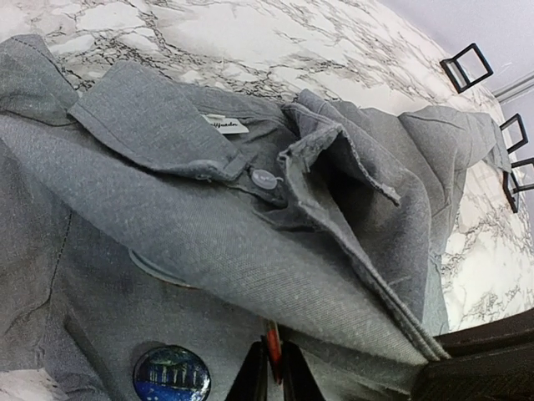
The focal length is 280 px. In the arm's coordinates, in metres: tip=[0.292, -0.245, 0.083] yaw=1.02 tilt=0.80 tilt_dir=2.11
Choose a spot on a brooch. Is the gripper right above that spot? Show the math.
Brooch: pixel (171, 373)
Where the gripper would land: (222, 323)
Gap right in the image ≈ -0.032 m
Gap up in the image ≈ -0.029 m
Image right, in the arm's axes = (cos(yaw), sin(yaw)) = (cos(1.02), sin(1.02)) = (0.523, 0.852)
Image up, in the arm's axes = (-sin(yaw), cos(yaw)) = (-0.852, 0.523)
Move = gap right · image right + gap up · image up = -0.032 · (0.523, 0.852) + (-0.029) · (-0.852, 0.523) = (0.008, -0.042) m
Target = tip + move = (0.292, -0.245) + (0.008, -0.042) = (0.300, -0.287) m
Length of the move = √(0.008² + (-0.042)²) = 0.043 m
Lined up (within 0.02 m)? 0.043 ≥ 0.02, so no
